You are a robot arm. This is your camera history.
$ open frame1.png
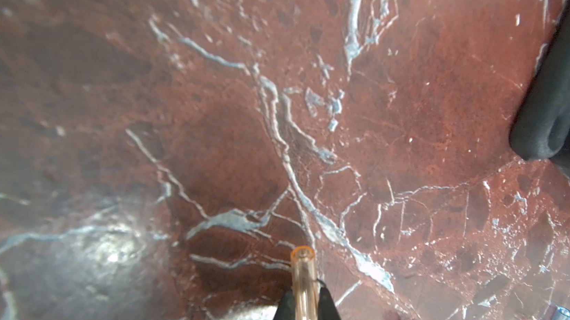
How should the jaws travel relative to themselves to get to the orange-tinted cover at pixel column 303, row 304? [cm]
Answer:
0.1 left, 0.4 down, 0.0 back
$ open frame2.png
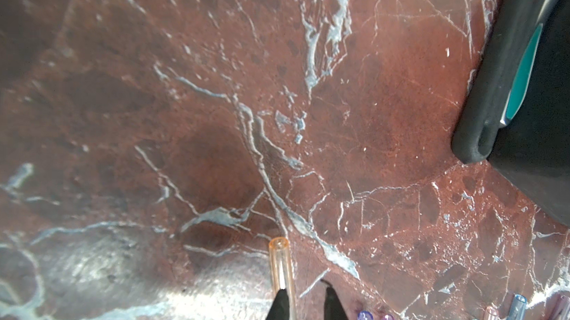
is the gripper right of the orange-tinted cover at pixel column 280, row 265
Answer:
yep
